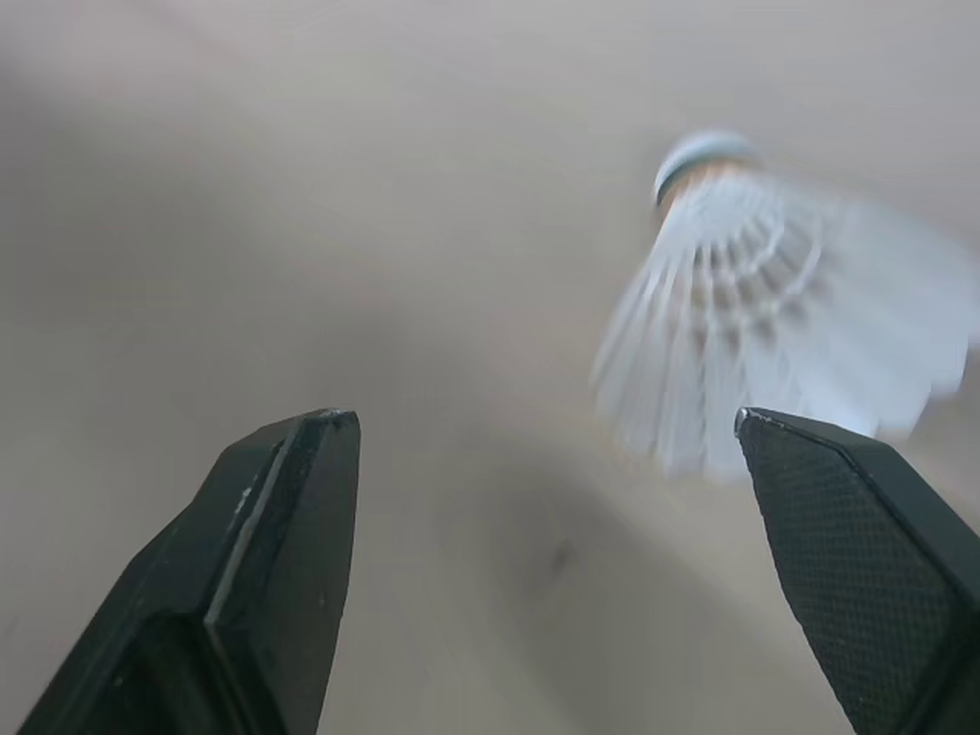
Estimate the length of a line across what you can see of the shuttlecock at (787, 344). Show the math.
Physical size: about 7.3 cm
Endpoints: (637, 273), (922, 409)
Size in pixels = sqrt((922 - 637)^2 + (409 - 273)^2) = 316 px
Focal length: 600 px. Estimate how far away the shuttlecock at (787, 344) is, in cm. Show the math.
Distance = focal length * physical size / size in pixels = 600 * 7.3 / 316 = 13.9 cm
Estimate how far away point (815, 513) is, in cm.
7.7
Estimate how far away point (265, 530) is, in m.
0.063
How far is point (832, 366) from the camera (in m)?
0.144
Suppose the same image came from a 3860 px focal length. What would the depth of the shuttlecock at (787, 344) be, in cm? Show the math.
Distance = focal length * physical size / size in pixels = 3860 * 7.3 / 316 = 89.2 cm
